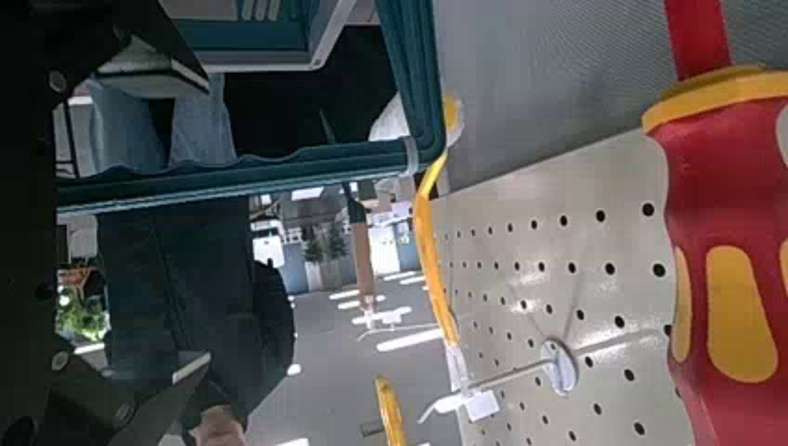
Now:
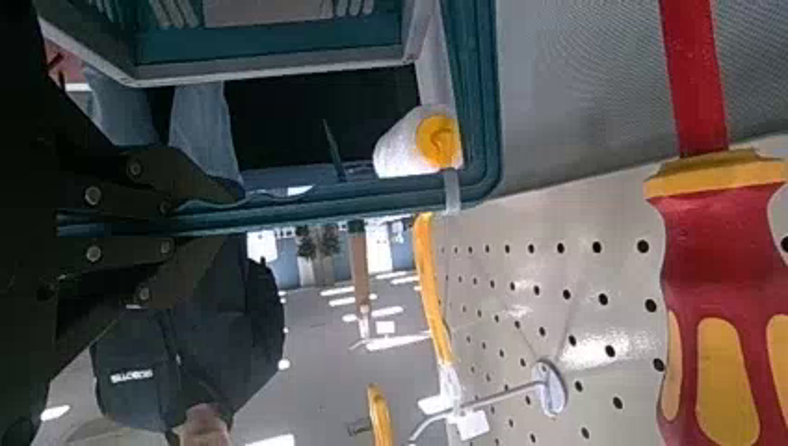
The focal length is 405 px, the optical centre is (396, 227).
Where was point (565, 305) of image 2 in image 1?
[571, 279]
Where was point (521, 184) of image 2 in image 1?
[520, 159]
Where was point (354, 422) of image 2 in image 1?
[367, 423]
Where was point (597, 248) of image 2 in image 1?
[601, 216]
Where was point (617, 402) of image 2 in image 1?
[629, 374]
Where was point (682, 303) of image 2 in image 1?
[689, 235]
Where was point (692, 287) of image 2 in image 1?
[698, 216]
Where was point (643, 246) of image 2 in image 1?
[648, 209]
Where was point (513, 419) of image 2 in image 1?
[524, 402]
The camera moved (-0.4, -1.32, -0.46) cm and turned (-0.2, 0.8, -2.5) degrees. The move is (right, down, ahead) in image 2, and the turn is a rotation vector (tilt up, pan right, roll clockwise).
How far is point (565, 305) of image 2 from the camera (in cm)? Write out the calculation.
Match in image 1: (571, 279)
Lens distortion: small
Corrected for the turn = (571, 279) rotated by (0.2, -0.8, 2.5) degrees = (562, 285)
Disparity in y = 285 − 305 = -20 px
Pixels from centre = 285 − 227 = 58 px
Depth = (focal length × move down − pixels from centre × move ahead) / disparity = (405 × (-1.32) − 58 × (-0.46)) / (-20) = (-534.6 − (-26.68)) / (-20) = -507.92 / (-20) = 25.4 cm
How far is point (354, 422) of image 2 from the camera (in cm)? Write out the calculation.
Match in image 1: (367, 423)
Lens distortion: small
Corrected for the turn = (367, 423) rotated by (0.2, -0.8, 2.5) degrees = (353, 420)
Disparity in y = 420 − 422 = -2 px, too small to triangulate
Depth ≈ 335.3 cm
